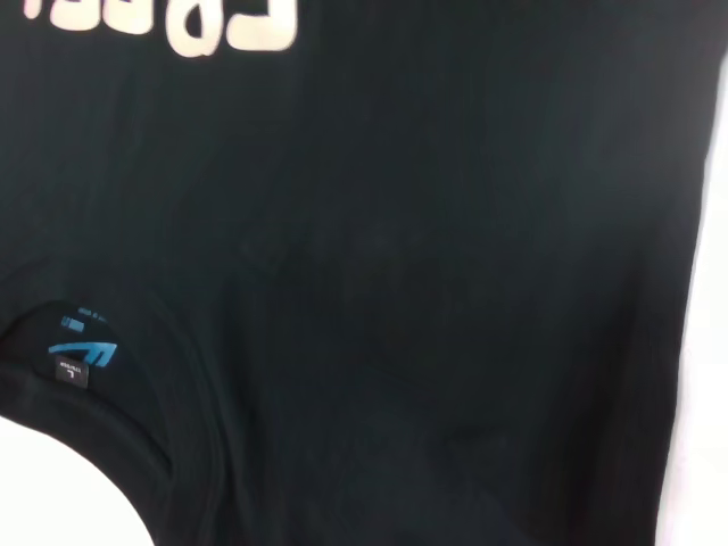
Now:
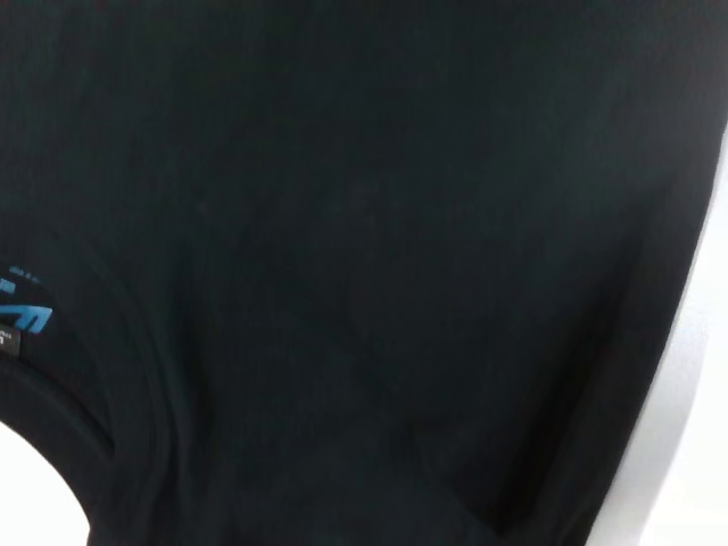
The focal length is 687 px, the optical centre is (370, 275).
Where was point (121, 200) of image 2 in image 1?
[174, 245]
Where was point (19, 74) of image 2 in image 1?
[83, 138]
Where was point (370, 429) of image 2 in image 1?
[400, 442]
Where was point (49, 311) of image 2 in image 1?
[114, 346]
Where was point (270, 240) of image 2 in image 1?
[305, 274]
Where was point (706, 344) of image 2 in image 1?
[699, 351]
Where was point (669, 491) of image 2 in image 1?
[673, 489]
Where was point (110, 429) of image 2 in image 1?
[170, 451]
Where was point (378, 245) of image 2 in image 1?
[400, 274]
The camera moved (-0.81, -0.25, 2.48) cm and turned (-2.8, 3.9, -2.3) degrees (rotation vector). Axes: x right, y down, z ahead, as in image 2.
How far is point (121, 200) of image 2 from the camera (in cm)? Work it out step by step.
Same point in image 1: (174, 245)
Lens distortion: small
Without the rotation = (174, 245) rotated by (2.8, -3.9, 2.3) degrees = (124, 201)
Disparity in x = 124 - 121 = 3 px, too small to triangulate
Estimated depth ≈ 26.7 cm
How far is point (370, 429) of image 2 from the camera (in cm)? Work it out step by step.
Same point in image 1: (400, 442)
Lens distortion: small
Without the rotation = (400, 442) rotated by (2.8, -3.9, 2.3) degrees = (347, 407)
Disparity in x = 347 - 370 = -23 px
Pixels from centre = 347 - 370 = -23 px
Depth = (focal length * move right - pixels from centre * move ahead) / disparity = (687 * (-0.81) - (-23) * 2.48) / (-23) = (-556.47 - (-57.04)) / (-23) = -499.43 / (-23) = 21.7 cm
